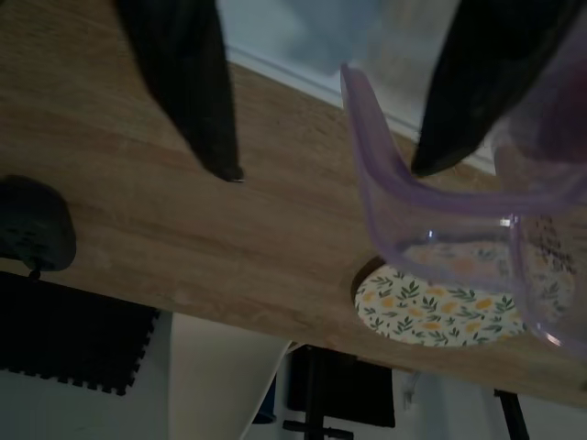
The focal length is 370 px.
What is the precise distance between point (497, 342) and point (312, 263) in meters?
0.260

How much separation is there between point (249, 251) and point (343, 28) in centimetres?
21.7

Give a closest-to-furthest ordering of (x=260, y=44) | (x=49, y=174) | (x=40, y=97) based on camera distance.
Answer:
(x=260, y=44) → (x=40, y=97) → (x=49, y=174)

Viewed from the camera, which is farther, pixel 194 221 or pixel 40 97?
pixel 194 221

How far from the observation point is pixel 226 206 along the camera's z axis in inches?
11.76

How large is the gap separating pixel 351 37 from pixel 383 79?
28 millimetres

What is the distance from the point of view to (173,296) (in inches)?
16.59

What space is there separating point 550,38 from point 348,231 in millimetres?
249

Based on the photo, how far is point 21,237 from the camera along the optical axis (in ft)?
0.972

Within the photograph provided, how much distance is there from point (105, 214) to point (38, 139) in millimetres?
81

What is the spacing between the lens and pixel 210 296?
1.356 feet

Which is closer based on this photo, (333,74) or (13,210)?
(333,74)

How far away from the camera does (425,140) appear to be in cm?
9.5

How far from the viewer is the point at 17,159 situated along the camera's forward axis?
278mm

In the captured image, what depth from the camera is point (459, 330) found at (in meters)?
0.409

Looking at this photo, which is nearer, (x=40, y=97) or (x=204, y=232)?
(x=40, y=97)

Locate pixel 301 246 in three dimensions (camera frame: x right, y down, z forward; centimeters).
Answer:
(0.7, 1.8, 32.8)

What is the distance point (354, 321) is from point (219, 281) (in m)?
0.162

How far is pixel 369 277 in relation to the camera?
13.38 inches

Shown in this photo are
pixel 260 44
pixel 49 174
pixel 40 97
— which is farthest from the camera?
pixel 49 174

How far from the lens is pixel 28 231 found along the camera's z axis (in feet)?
0.957

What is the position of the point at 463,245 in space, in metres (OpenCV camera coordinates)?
(0.070, 0.008, 0.149)

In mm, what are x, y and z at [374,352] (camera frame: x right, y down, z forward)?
(106, 167, 478)
